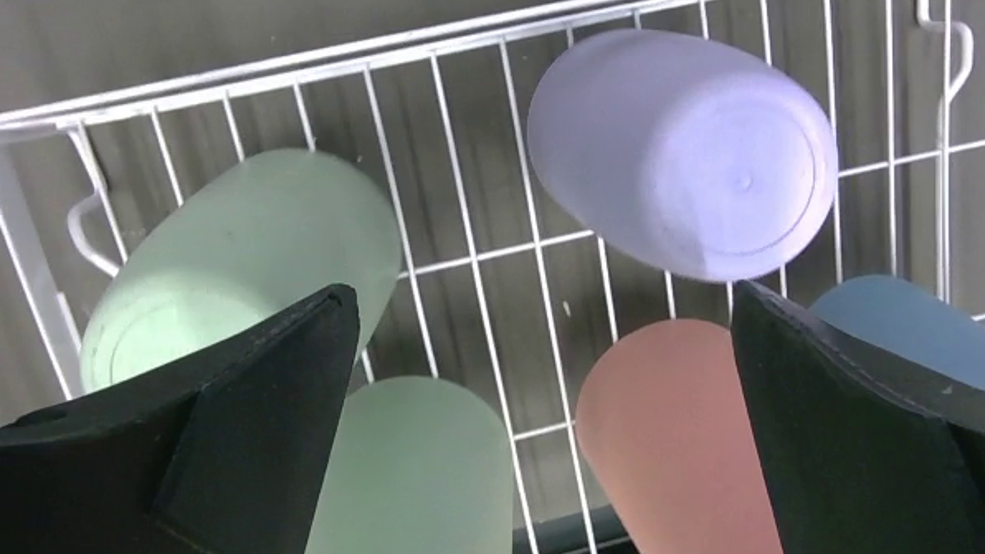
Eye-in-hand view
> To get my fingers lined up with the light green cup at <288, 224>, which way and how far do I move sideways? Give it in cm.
6.9 cm left.
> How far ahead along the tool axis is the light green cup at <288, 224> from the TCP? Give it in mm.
Approx. 29 mm.
